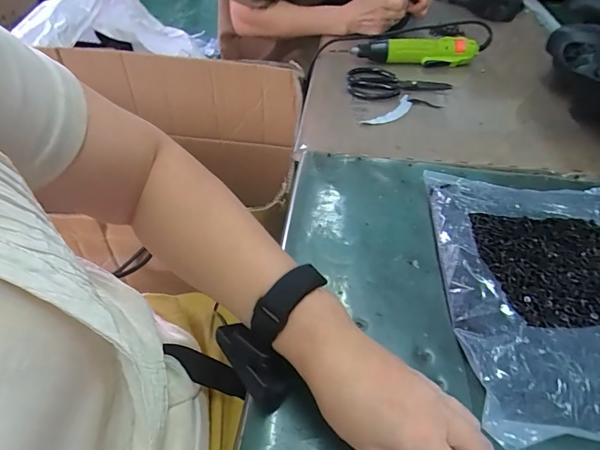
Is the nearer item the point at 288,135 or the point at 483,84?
the point at 483,84

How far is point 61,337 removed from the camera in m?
0.158

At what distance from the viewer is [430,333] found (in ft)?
1.151

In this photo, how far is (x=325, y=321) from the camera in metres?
0.271

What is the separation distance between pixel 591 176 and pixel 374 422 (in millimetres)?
490

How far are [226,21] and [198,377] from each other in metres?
0.807

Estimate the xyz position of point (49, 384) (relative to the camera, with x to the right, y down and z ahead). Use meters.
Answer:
(-0.094, 0.060, 0.149)

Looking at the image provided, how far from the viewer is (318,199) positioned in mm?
466

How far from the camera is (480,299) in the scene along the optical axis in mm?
350

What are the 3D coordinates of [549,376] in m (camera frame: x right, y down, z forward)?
(0.191, 0.116, 0.298)

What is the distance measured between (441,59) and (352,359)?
65.6cm

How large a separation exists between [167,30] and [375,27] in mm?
664

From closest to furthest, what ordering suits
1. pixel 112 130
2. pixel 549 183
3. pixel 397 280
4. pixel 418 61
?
pixel 112 130, pixel 397 280, pixel 549 183, pixel 418 61

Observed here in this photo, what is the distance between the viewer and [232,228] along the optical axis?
0.982ft

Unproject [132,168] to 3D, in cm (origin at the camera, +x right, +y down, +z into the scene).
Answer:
(-12.2, -4.1, 29.1)

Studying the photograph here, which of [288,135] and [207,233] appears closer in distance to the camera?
[207,233]

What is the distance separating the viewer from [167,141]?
319mm

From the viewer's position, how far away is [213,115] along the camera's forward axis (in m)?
0.861

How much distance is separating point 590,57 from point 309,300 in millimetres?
527

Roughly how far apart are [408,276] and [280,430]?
7.60 inches

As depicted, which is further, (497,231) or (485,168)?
(485,168)

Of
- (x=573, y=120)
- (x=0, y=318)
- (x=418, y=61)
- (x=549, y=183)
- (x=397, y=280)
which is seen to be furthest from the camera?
(x=418, y=61)

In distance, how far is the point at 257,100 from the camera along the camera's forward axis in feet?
2.639
